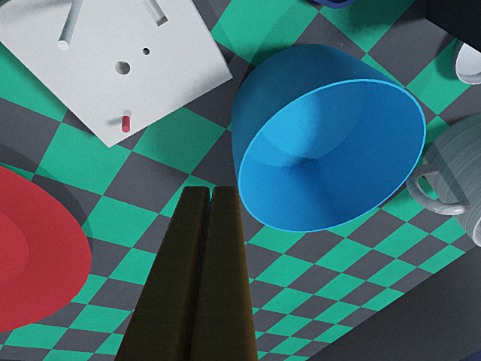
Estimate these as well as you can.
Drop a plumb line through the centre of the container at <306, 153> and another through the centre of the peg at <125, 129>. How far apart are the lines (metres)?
0.133 m
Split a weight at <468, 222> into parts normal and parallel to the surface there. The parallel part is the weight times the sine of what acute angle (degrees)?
90°
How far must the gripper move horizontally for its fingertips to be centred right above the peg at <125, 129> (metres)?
0.080 m
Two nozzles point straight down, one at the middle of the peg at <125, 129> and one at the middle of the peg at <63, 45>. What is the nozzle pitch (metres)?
0.077 m
